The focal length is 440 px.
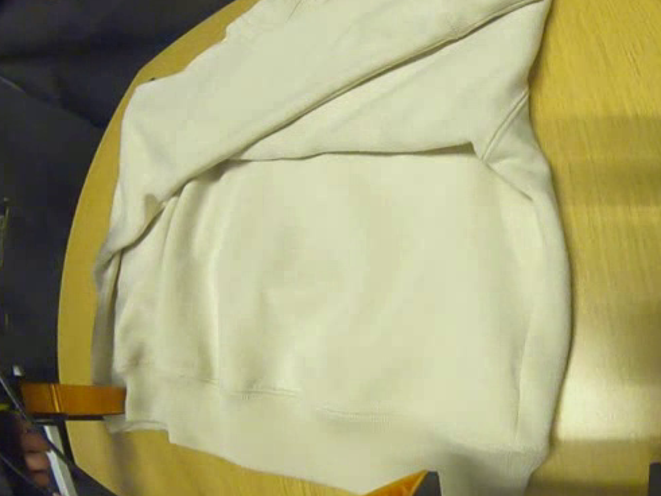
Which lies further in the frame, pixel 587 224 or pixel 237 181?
pixel 237 181

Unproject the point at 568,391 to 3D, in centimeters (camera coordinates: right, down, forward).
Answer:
(8.9, 6.4, 14.0)

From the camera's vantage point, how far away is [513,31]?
0.204 metres

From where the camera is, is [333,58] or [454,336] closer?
[454,336]

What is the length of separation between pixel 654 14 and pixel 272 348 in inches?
12.20

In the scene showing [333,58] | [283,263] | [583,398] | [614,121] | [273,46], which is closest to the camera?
[583,398]

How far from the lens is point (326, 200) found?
0.807 ft

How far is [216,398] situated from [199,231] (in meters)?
0.133

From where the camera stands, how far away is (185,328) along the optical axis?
28.6 cm

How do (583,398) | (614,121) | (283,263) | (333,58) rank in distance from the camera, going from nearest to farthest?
(583,398) < (614,121) < (283,263) < (333,58)

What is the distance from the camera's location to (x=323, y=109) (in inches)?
10.73

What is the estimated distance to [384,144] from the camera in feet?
0.740

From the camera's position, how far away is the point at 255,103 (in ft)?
1.115

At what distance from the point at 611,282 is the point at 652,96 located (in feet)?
0.364

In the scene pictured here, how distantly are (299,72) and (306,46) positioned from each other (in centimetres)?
4.2

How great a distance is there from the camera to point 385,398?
7.27 inches

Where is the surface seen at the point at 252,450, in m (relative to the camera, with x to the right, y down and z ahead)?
(-0.058, 0.126, 0.230)

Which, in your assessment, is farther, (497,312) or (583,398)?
(497,312)

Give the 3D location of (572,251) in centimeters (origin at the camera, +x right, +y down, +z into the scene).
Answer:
(9.8, 0.0, 15.6)

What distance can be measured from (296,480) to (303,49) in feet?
1.151

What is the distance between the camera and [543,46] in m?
0.206

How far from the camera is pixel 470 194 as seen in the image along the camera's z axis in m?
0.190

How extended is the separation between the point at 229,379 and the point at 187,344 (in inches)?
2.01
